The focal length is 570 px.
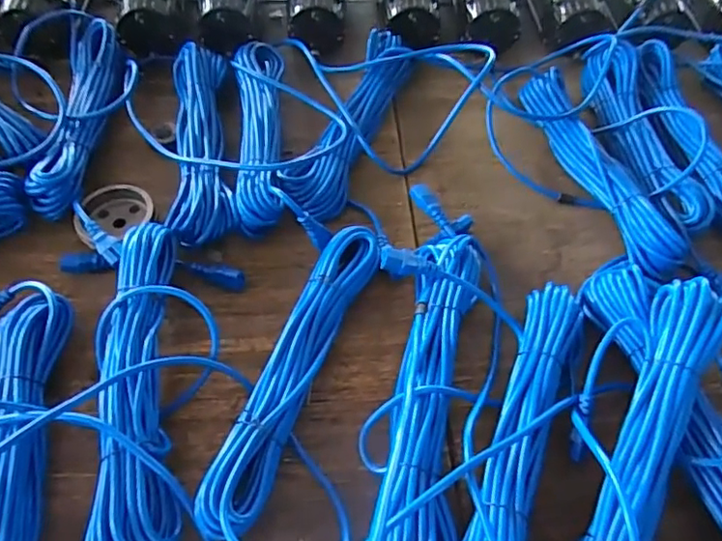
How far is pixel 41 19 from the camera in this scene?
0.839 m

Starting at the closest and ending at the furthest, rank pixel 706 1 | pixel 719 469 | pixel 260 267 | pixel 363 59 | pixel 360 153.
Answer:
1. pixel 719 469
2. pixel 260 267
3. pixel 360 153
4. pixel 363 59
5. pixel 706 1

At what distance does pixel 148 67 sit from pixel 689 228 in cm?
79.4

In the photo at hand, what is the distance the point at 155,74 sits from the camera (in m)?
0.886

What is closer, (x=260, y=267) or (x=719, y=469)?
(x=719, y=469)

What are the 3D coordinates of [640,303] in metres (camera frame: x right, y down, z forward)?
(0.290, 0.035, 0.593)

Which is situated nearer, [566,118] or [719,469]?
[719,469]

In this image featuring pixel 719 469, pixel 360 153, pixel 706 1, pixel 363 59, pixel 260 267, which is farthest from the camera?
pixel 706 1

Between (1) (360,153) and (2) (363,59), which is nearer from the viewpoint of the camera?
(1) (360,153)

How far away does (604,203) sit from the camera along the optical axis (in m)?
0.724

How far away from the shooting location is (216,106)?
2.625 ft

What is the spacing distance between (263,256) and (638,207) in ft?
1.509

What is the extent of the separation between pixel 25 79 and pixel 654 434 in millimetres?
930

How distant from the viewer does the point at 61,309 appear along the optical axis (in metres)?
0.584

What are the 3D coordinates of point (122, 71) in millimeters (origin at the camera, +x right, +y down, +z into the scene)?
(-348, -289, 828)

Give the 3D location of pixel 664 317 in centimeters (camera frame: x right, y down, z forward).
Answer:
(29.6, 4.6, 55.7)

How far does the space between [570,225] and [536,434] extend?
308mm

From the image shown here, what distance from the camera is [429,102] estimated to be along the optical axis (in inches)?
33.51

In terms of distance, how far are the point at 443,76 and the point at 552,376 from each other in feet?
1.658

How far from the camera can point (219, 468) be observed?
493 millimetres

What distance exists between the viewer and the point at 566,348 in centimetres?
58.6

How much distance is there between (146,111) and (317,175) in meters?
0.278

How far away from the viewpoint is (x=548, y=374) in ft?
1.846
